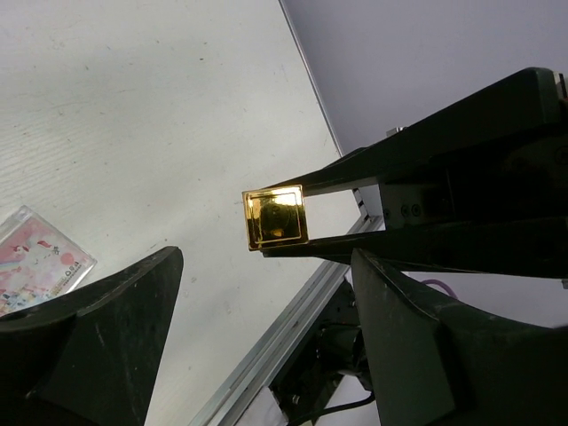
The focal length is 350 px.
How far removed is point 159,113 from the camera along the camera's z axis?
331mm

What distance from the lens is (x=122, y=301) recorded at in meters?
0.096

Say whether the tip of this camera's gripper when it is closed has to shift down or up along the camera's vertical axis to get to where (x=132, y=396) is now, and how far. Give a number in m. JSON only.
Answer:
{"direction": "down", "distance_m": 0.037}

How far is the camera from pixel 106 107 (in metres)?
0.294

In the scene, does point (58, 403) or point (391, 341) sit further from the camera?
point (391, 341)

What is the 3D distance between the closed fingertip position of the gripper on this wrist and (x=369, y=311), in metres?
0.050

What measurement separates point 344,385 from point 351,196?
29.2 centimetres

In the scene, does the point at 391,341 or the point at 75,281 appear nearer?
the point at 391,341

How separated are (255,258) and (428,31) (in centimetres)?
39.0

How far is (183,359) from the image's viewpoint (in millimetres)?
319

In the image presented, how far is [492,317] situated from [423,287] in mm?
23

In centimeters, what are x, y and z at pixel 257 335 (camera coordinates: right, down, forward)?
(-2.2, 13.3, 39.1)

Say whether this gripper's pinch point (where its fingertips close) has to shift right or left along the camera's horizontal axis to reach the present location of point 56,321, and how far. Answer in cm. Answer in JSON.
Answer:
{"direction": "left", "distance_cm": 4.0}

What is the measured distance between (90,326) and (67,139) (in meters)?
0.239

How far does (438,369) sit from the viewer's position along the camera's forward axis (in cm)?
6.8

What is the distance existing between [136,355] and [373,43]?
0.545 m

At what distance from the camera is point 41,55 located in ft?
0.859

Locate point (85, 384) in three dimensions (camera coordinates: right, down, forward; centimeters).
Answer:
(-4.3, 3.8, 7.8)

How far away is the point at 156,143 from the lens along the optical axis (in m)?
0.325

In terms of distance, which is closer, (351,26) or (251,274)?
(251,274)

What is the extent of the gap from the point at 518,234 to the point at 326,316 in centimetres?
38.0

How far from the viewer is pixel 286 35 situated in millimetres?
496

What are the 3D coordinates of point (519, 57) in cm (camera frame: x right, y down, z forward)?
(30.8, -20.2, 43.7)

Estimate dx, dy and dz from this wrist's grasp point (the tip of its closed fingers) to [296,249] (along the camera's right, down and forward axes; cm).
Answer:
(1.4, -0.1, 1.2)

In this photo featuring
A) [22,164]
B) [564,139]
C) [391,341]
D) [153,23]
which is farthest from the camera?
[153,23]

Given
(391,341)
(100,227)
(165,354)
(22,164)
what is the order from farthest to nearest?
1. (165,354)
2. (100,227)
3. (22,164)
4. (391,341)

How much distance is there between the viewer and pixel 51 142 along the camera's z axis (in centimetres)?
26.0
